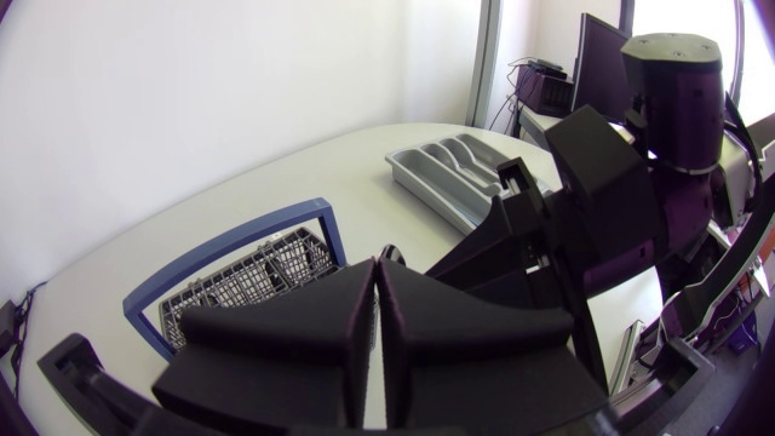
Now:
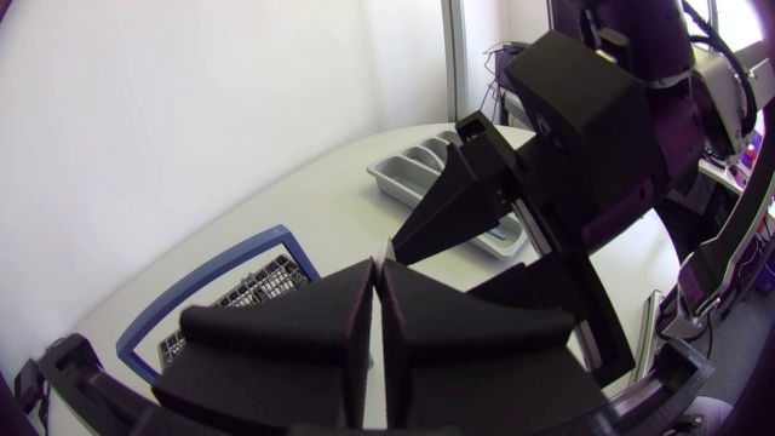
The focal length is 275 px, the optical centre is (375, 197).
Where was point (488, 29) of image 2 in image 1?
[517, 41]
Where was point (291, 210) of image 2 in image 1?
[302, 184]
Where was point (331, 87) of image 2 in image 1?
[359, 70]
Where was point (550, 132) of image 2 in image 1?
moved
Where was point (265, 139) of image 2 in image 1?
[287, 110]
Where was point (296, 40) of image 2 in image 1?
[334, 17]
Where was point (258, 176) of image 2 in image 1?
[273, 144]
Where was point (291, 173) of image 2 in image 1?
[305, 147]
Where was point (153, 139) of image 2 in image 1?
[174, 91]
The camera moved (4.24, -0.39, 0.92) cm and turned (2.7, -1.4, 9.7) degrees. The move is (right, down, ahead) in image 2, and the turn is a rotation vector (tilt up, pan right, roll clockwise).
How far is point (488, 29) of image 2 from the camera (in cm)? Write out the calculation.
In image 1: (517, 41)
Lens distortion: too large to triangulate
Depth by eye ~ 140.5 cm
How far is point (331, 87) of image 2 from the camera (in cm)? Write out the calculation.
In image 1: (359, 70)
Lens distortion: too large to triangulate
Depth by eye ~ 78.1 cm
